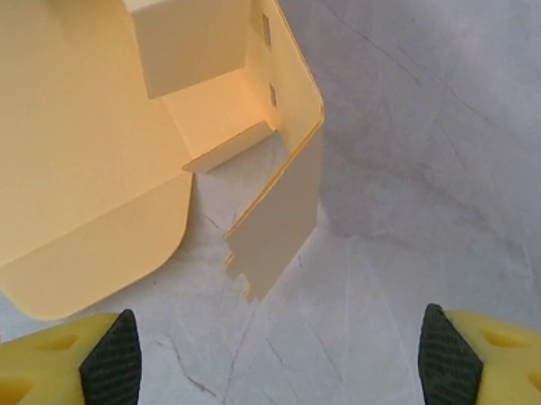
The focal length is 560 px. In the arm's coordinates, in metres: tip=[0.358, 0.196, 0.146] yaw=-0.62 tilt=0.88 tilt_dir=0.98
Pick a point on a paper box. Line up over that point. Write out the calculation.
Paper box: pixel (35, 132)
Going straight down, the gripper lands at: (292, 365)
Error right in the picture ≈ -0.118 m
Error up in the picture ≈ 0.102 m
Picture right, in the arm's axes = (cos(yaw), sin(yaw)) = (cos(-0.62), sin(-0.62)) = (0.814, -0.581)
Picture up, in the arm's axes = (-sin(yaw), cos(yaw)) = (0.581, 0.814)
Move = error right × picture right + error up × picture up = -0.118 × (0.814, -0.581) + 0.102 × (0.581, 0.814) = (-0.037, 0.152) m
Target = tip + move = (0.358, 0.196) + (-0.037, 0.152) = (0.321, 0.348) m
Distance to move = √((-0.037)² + 0.152²) = 0.156 m
Lined up before the move (within 0.02 m)? 0.156 ≥ 0.02, so no
